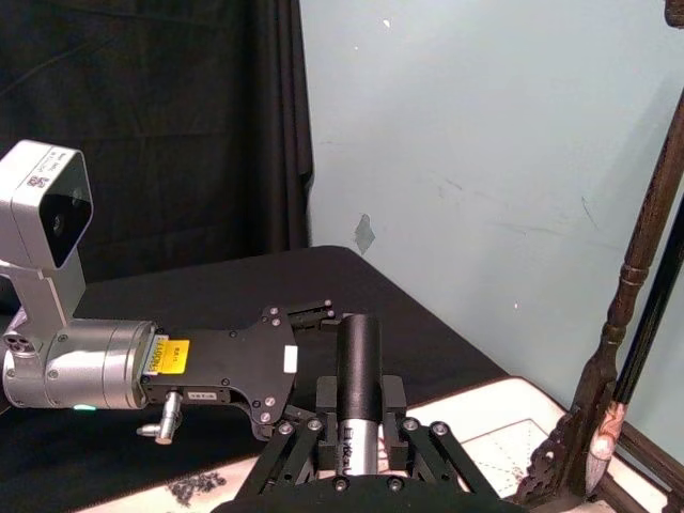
Input: From where this photo was taken, how far away is the marker at 359,369 in cm?
Output: about 15.2 cm
Input: From where this photo was taken, how far away is the spot at pixel 558,468 in cm?
Output: about 29.4 cm
Input: From where this photo was taken, how far away is the spot at pixel 500,107 in cm?
Output: about 43.1 cm
Input: From where this photo was taken, how far away is the spot at pixel 454,168 in cm?
Output: about 50.6 cm
Input: From where this photo was taken, how far away is the spot at pixel 596,168 in cm?
Output: about 35.1 cm
Input: From where this photo was taken, how far away is the spot at pixel 21,104 in cm?
Output: about 71.8 cm
Input: depth of the spot at pixel 137,330
Measure in cm.
Output: about 26.9 cm
